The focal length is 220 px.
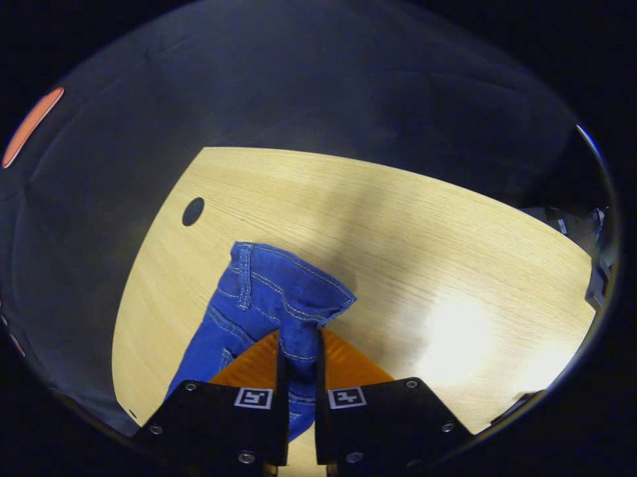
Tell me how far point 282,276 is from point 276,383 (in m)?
0.107

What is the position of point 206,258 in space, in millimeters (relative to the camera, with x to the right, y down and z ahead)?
(-149, 29, 257)

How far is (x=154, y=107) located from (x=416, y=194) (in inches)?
18.20

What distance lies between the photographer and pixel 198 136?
37.5 cm

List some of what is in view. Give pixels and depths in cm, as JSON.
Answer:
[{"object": "table", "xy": [401, 218], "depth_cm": 19.0}, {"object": "jeans", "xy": [269, 298], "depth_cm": 17.2}]

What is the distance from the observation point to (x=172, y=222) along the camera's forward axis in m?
0.331

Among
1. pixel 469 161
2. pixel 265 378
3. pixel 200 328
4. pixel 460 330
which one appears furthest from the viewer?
pixel 469 161

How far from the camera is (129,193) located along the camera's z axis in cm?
28.4

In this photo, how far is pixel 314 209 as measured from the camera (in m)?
0.227

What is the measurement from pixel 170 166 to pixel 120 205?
14.6 centimetres

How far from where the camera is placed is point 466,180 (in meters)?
0.634

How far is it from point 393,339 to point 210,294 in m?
0.213

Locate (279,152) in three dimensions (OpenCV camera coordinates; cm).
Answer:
(-5.5, -14.7, 29.2)

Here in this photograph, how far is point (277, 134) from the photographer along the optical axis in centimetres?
46.7

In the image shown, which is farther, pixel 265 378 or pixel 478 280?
pixel 478 280

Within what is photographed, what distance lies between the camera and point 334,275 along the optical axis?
0.625 feet

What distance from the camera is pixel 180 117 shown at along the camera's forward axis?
11.93 inches

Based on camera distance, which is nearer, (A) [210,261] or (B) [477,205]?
(B) [477,205]
